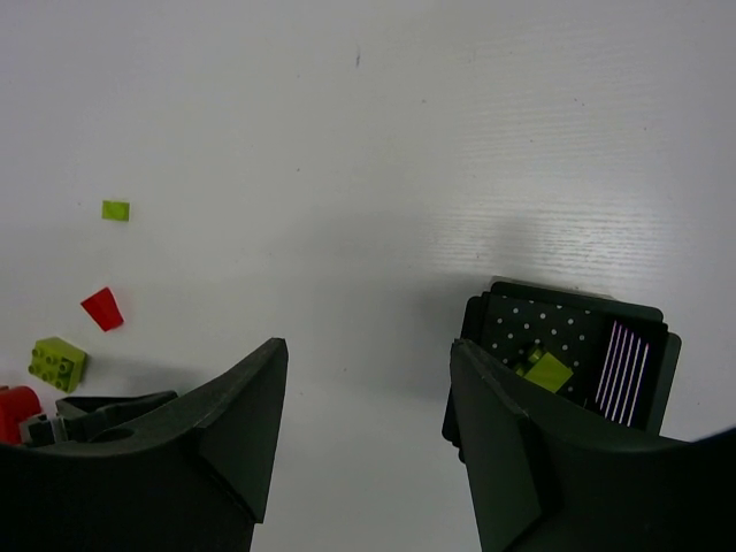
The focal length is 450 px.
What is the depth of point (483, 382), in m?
0.11
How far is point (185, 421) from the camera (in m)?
0.08
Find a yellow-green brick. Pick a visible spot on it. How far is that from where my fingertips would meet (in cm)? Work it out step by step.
Where the fingertips would meet: pixel (367, 347), depth ~ 14.9 cm
Yellow-green brick: pixel (59, 361), depth ~ 38.9 cm
Forward = object depth - fingertip depth = 38.9 - 14.9 = 24.0 cm
Right of the fingertips ~ -27.3 cm
Down from the fingertips ~ 4.8 cm
Total distance = sqrt(forward**2 + right**2 + down**2) = sqrt(24.0**2 + (-27.3)**2 + 4.8**2) = 36.7 cm
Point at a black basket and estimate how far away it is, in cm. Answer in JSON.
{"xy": [627, 345], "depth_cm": 23.0}
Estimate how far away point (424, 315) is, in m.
0.32
